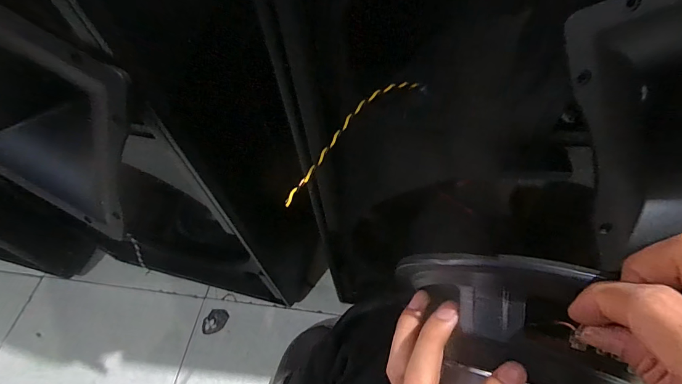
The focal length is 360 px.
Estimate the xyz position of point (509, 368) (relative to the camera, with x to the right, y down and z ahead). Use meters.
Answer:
(0.080, 0.083, 0.173)

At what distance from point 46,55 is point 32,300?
0.73 meters

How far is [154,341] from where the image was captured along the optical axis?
71.5cm

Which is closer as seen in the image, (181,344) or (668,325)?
(668,325)

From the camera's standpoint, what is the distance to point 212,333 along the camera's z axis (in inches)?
28.42

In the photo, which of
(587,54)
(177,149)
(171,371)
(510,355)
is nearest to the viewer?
(510,355)

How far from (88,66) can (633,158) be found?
0.39m

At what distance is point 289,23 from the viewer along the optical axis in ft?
0.77

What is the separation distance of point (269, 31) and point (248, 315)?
63.5 cm

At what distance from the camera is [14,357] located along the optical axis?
70.2 centimetres

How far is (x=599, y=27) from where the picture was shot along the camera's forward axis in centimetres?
21.6

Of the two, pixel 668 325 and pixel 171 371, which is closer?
pixel 668 325

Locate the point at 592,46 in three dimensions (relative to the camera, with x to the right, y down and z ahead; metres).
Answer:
(0.152, -0.088, 0.220)

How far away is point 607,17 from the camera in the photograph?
214 mm

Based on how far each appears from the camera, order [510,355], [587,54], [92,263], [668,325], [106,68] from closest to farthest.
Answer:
[668,325] < [510,355] < [587,54] < [106,68] < [92,263]

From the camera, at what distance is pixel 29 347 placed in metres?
0.71

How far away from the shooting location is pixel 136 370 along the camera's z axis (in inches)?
26.91

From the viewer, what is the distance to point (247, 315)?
29.15 inches

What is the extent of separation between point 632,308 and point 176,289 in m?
0.80

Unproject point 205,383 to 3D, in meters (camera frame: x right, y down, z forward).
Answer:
(-0.249, 0.350, 0.667)

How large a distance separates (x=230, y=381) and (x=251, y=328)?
0.334ft

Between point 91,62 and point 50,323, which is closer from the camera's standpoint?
point 91,62

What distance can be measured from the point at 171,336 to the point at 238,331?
0.425 ft
